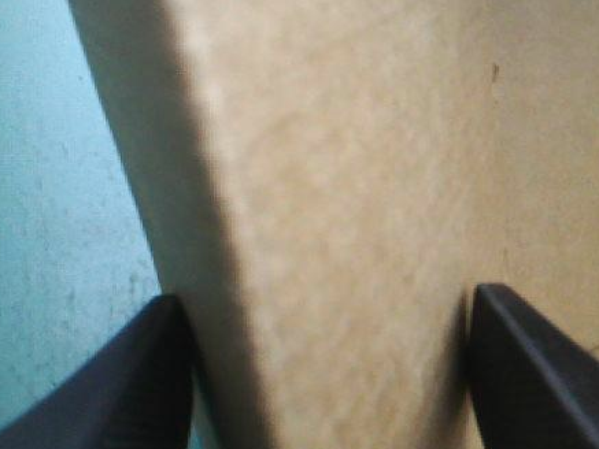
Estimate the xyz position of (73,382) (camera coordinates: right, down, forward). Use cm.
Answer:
(-2.9, 2.0, 9.0)

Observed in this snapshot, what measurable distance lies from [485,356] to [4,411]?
1.015 feet

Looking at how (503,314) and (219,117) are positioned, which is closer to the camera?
(219,117)

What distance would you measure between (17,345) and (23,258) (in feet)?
0.161

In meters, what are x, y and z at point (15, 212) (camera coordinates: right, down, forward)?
(-0.163, -0.007, 0.400)

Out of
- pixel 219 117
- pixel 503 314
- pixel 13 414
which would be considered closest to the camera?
pixel 219 117

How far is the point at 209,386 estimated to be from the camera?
102mm

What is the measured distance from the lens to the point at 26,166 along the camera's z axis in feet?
1.356

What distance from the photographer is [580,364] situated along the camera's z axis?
0.292 feet

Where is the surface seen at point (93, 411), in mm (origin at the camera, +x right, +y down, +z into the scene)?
(-24, 22, 83)

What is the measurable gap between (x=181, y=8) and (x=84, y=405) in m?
0.049

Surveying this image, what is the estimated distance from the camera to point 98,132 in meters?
0.433

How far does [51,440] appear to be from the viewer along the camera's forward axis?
7.8 centimetres

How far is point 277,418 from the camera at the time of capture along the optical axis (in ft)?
0.277

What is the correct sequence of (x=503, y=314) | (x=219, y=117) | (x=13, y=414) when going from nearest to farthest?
(x=219, y=117) → (x=503, y=314) → (x=13, y=414)

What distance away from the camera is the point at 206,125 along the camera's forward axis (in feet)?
0.236

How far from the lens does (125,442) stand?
0.087 m

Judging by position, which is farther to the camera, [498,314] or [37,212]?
[37,212]

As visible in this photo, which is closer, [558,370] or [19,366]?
[558,370]

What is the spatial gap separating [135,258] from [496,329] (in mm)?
324

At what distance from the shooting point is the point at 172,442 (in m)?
0.108

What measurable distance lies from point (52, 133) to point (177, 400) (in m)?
0.354

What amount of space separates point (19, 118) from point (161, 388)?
1.214 ft
